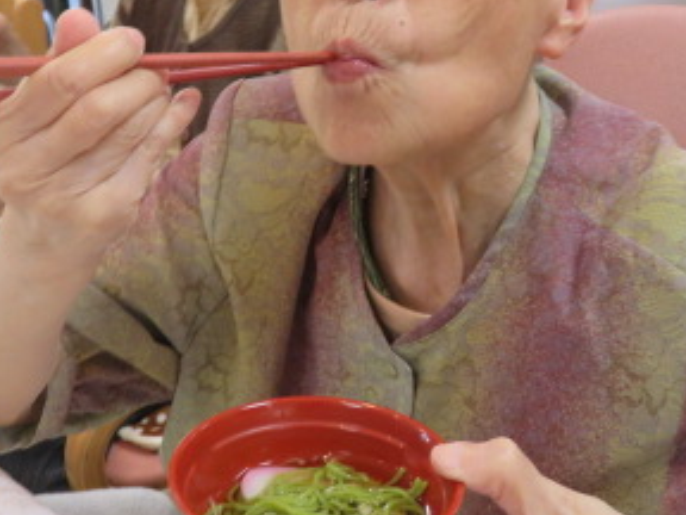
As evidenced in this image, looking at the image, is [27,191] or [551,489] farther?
[27,191]

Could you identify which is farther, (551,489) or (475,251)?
(475,251)

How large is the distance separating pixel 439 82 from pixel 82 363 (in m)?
0.50

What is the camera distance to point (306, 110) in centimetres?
98

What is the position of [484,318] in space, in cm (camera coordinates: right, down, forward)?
(14, 6, 104)

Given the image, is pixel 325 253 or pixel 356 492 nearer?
pixel 356 492

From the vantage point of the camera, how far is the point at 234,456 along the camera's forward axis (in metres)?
0.89

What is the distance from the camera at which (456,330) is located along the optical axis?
3.44 ft

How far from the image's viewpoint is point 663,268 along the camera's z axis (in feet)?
3.23

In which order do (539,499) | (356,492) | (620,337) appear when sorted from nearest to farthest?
(539,499), (356,492), (620,337)

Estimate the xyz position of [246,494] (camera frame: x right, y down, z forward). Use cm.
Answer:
(-8, 19, 87)

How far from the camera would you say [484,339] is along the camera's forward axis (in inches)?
41.3

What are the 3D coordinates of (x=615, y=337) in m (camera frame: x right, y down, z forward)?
(0.25, 0.07, 1.01)

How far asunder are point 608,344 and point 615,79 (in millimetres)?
486

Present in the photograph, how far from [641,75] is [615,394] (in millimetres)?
499

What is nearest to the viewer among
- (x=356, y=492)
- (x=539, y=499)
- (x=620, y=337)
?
(x=539, y=499)

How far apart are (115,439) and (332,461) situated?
81cm

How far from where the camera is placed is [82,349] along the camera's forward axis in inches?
44.9

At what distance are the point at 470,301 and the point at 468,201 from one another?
4.3 inches

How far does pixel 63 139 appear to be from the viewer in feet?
2.70

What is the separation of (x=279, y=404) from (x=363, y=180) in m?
0.33

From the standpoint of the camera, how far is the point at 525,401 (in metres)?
1.05

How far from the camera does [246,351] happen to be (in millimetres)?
1157
